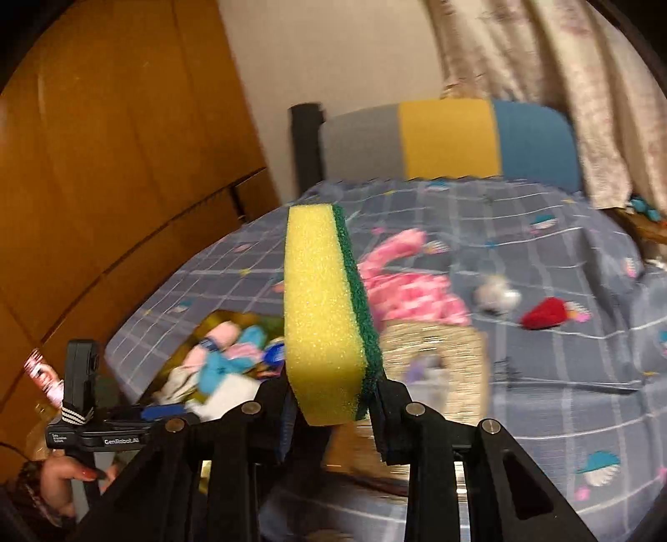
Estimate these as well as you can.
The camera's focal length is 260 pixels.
What's the distance from my viewpoint to the bed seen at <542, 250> in m? A rough figure will do.
Answer: about 0.45 m
the yellow-and-green sponge broader than 0.06 m
Answer: nope
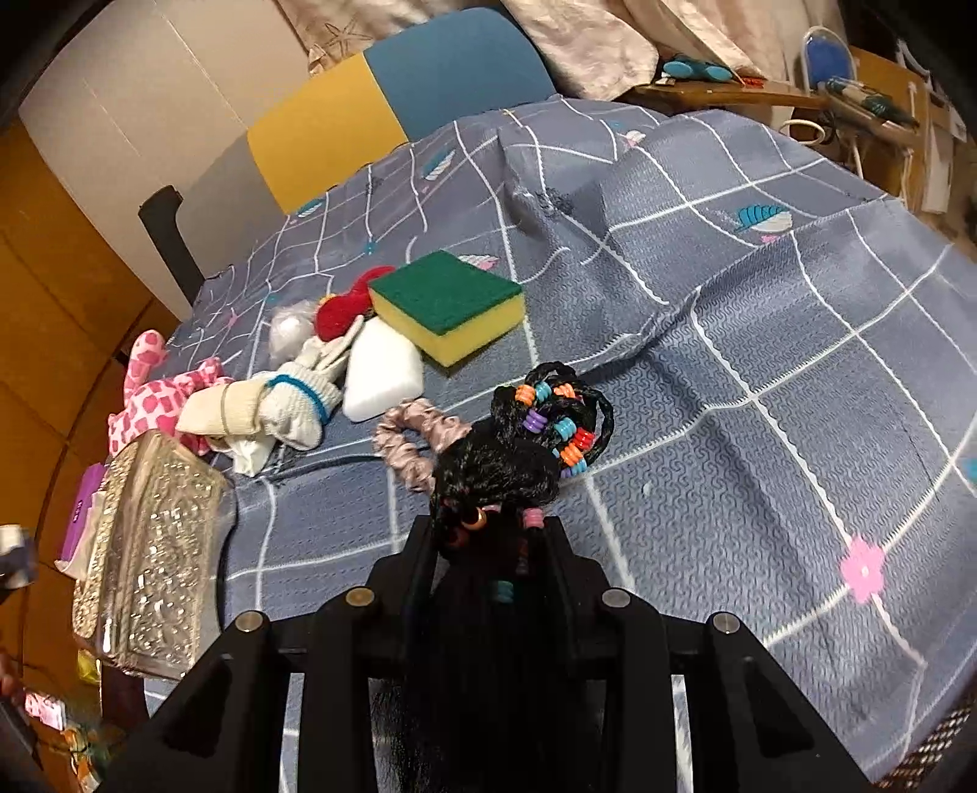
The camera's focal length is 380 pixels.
What's the distance from my viewpoint to the pink scrunchie in m? A rough figure will do.
Answer: about 0.22 m
the green-yellow sponge seen at <449, 305> broader than 0.19 m
Answer: nope
